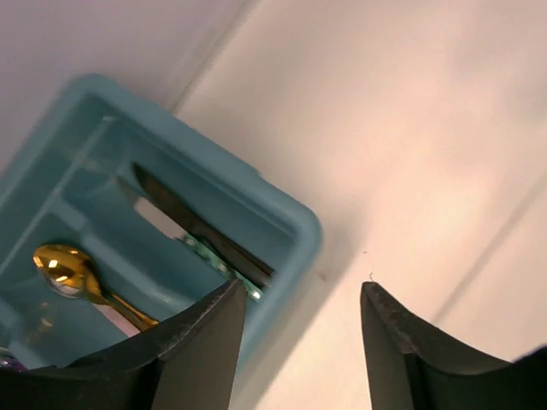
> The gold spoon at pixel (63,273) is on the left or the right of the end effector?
Left.
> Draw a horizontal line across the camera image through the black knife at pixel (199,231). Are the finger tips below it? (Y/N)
Y.
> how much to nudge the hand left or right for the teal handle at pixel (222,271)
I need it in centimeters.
9.2 centimeters to the left.
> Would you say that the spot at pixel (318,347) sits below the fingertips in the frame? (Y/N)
Y.
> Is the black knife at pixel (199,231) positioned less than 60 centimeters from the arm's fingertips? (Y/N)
Y.
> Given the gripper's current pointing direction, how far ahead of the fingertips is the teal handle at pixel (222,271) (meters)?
0.154 meters.
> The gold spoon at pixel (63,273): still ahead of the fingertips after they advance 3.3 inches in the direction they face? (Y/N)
Y.
